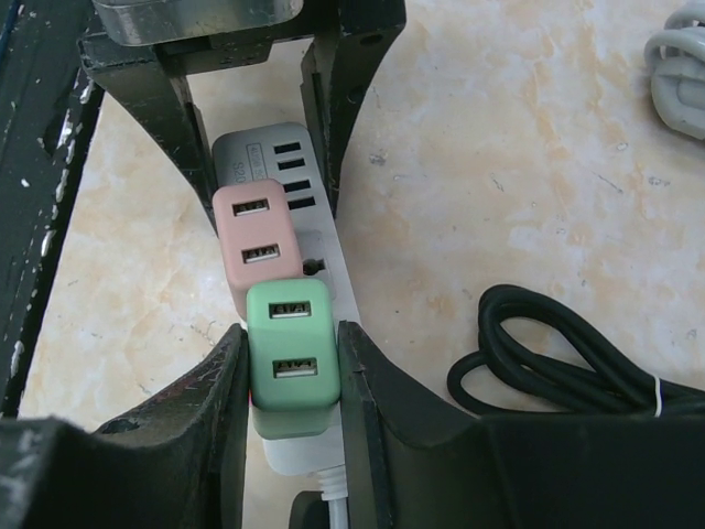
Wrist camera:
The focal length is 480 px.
The camera's distance to point (227, 74) comes out to 27.2cm.
The estimated depth of point (44, 259) from the camera is 24.8cm.
From where the picture was taken, point (676, 504) is about 3.3cm away.
Point (42, 55) has a depth from the camera of 27.2cm.
The 3D distance between point (377, 468) and point (487, 148) comes to 22.2cm.
The scene depth at point (487, 148) is 26.3cm.
Seen from the camera, point (377, 468) lies at a depth of 7.4cm.
The camera is separated from point (350, 313) by 20.3cm.
